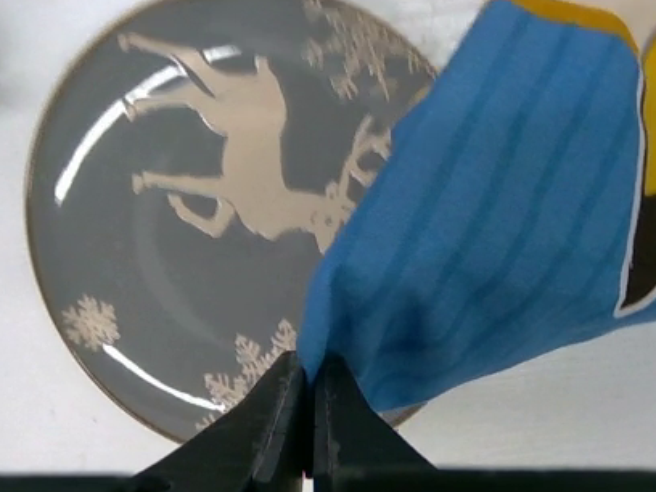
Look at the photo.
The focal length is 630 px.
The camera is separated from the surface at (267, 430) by 3.7 inches.
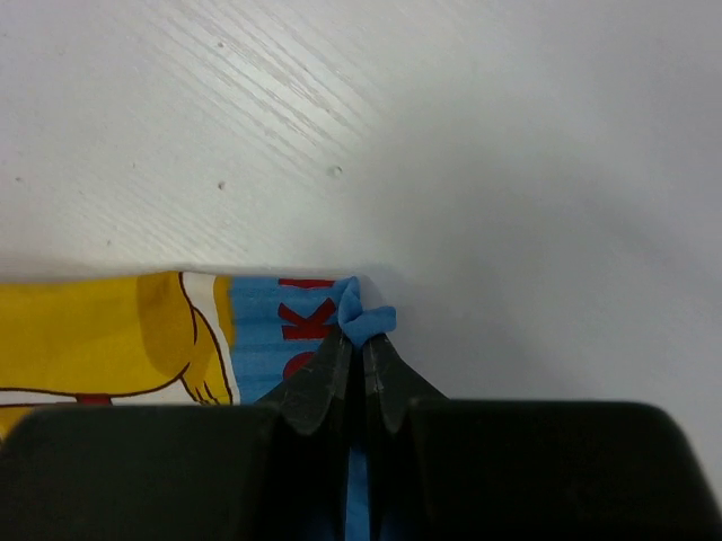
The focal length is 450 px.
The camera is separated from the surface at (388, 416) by 2.9 inches.
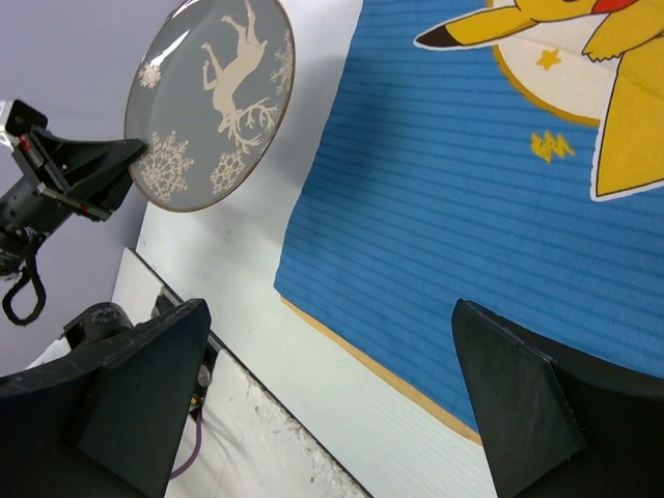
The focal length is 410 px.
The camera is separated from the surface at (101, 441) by 3.2 inches.
